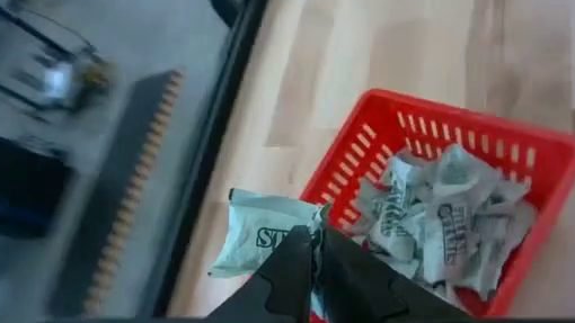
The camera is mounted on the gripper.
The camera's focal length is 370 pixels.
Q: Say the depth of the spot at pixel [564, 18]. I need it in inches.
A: 9.2 in
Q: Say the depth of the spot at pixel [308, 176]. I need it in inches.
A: 11.3 in
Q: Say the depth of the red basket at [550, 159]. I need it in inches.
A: 6.4 in
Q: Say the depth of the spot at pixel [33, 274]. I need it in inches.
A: 79.8 in
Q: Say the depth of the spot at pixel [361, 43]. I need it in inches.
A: 12.4 in
